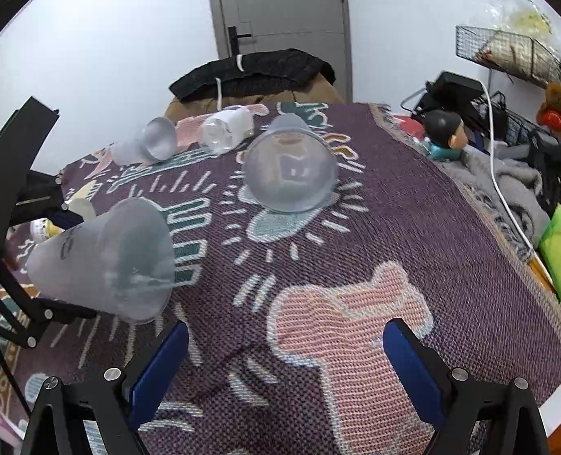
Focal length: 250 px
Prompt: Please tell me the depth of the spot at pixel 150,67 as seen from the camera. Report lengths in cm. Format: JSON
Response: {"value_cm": 131.1}

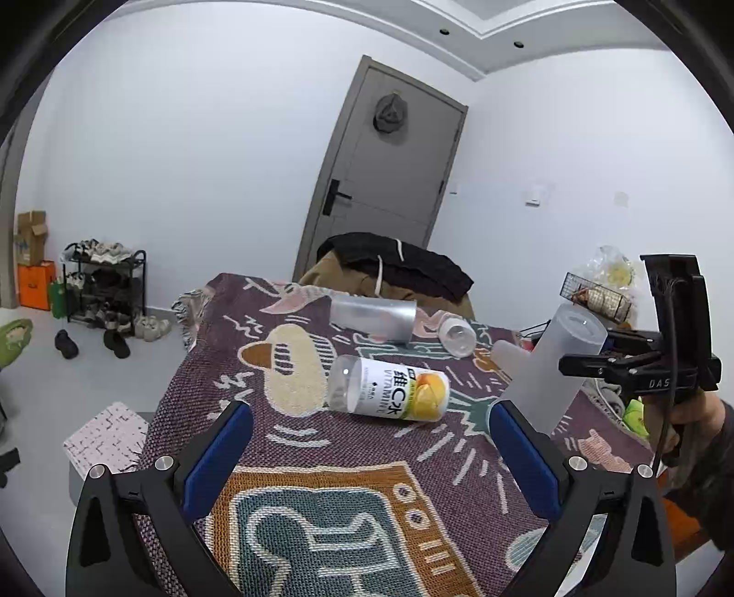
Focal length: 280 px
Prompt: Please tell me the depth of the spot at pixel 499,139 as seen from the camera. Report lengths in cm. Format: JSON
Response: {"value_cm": 136.8}

